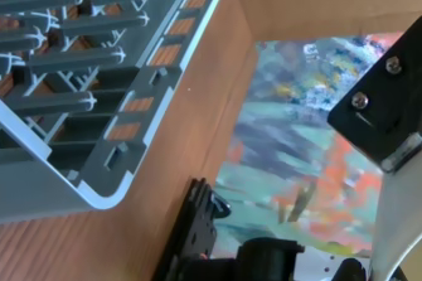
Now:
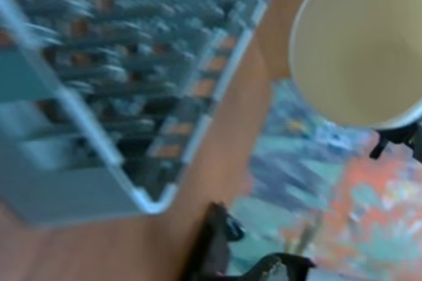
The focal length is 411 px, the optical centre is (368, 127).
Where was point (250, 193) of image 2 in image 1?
[239, 161]
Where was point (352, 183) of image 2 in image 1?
[345, 148]
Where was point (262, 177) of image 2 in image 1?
[252, 144]
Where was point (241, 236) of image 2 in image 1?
[227, 212]
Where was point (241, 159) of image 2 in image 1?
[226, 127]
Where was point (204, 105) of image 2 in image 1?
[168, 75]
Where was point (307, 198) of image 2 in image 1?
[300, 164]
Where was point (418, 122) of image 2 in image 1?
moved
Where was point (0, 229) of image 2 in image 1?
out of view
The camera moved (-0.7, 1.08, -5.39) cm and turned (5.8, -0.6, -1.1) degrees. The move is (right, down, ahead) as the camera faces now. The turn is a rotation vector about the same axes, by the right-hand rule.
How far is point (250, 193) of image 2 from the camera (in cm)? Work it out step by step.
Same point in image 1: (239, 161)
Lens distortion: small
With the camera's turn undone = (239, 161) rotated by (-5.8, 0.6, 1.1) degrees = (241, 201)
Parallax in x = 241 - 250 = -9 px, too small to triangulate
Depth ~ 119.0 cm
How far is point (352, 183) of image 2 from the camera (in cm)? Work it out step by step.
Same point in image 1: (345, 148)
Lens distortion: small
With the camera's turn undone = (345, 148) rotated by (-5.8, 0.6, 1.1) degrees = (348, 190)
Parallax in y = 190 - 183 = 7 px, too small to triangulate
Depth ~ 119.0 cm
